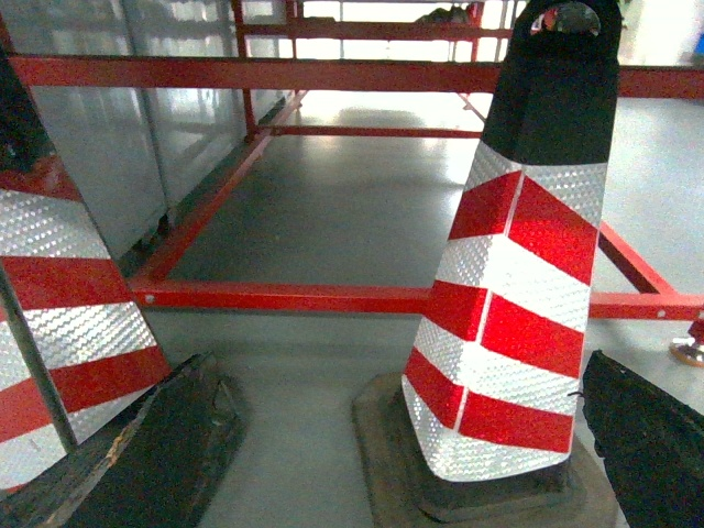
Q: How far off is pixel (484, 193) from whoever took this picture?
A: Roughly 47.4cm from the viewpoint.
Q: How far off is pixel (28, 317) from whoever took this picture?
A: Roughly 43.2cm from the viewpoint.
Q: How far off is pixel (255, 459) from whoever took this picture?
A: Roughly 69.6cm from the viewpoint.
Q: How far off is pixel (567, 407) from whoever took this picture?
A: Roughly 55.6cm from the viewpoint.
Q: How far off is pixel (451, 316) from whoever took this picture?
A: Roughly 54.7cm from the viewpoint.
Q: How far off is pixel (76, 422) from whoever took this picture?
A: Roughly 47.4cm from the viewpoint.
